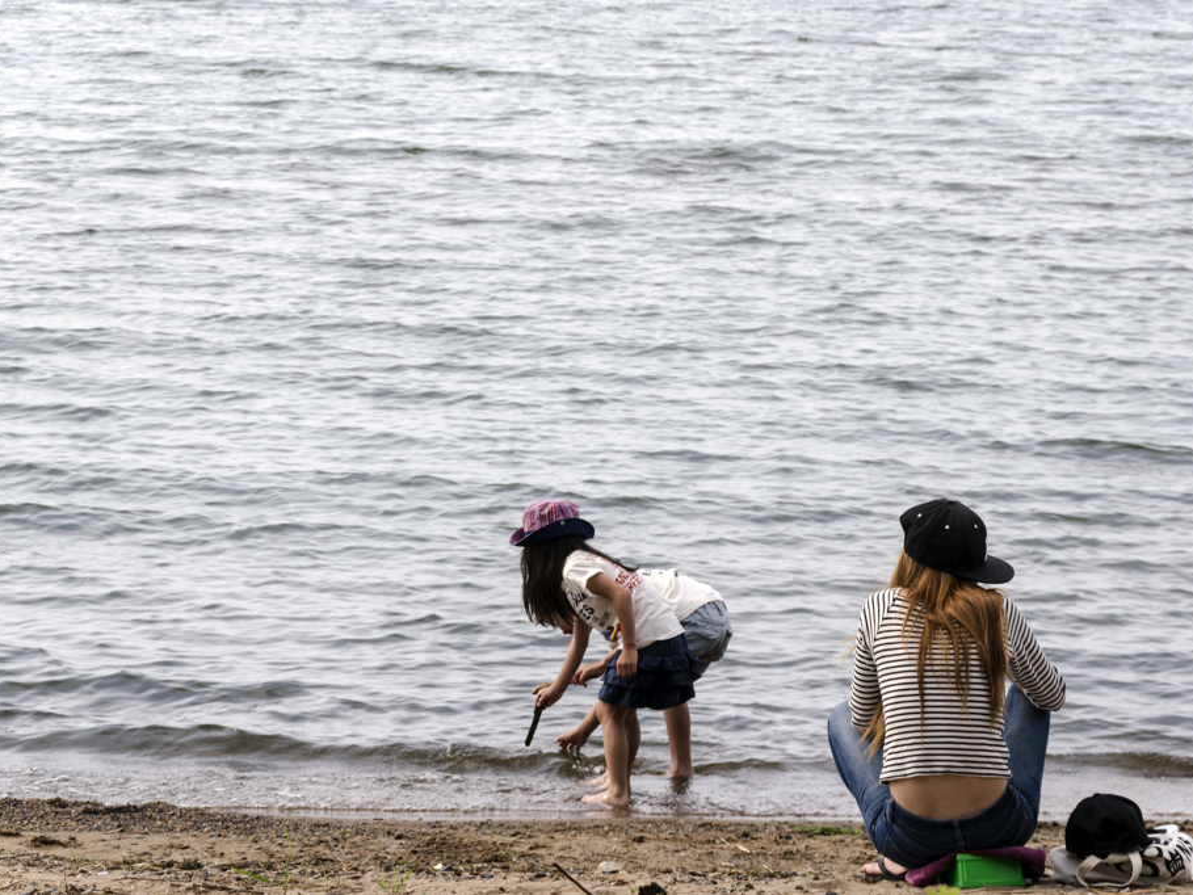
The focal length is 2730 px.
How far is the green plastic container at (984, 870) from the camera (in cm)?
803.1
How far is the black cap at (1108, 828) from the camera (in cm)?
821.9
